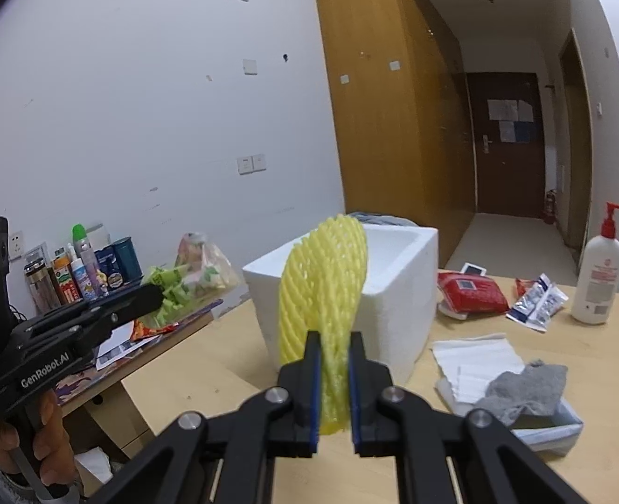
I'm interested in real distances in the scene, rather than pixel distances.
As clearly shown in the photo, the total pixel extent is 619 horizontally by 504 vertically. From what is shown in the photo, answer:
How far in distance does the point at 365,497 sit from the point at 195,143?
50.14 inches

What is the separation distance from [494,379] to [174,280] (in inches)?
13.53

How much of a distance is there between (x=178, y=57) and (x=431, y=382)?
1.410m

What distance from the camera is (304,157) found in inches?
64.31

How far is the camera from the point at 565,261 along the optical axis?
181.7cm

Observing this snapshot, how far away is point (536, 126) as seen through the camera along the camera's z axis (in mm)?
2596

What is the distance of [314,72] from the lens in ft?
5.246

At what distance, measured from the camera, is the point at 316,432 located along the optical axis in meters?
0.066

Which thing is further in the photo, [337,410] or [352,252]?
[352,252]

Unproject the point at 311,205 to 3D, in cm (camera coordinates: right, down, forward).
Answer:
(1.2, -28.4, 172.8)

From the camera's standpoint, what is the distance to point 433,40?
1.761 metres

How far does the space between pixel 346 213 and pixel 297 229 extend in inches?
20.37

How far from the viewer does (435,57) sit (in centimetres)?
180.2

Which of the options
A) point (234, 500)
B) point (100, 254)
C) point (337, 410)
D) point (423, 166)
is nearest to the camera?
point (234, 500)

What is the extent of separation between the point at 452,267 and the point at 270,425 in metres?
2.424

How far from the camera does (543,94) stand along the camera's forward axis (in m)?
2.345

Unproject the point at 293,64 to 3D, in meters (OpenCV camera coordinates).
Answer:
(-0.118, -1.128, 1.458)

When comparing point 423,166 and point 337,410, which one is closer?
point 337,410

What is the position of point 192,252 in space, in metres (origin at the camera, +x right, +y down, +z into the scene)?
(-0.074, -0.001, 0.170)

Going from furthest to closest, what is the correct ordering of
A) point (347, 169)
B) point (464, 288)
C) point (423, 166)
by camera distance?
point (347, 169), point (423, 166), point (464, 288)

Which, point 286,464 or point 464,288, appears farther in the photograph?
point 464,288

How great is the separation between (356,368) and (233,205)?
129.7 cm

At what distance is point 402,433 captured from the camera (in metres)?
0.059
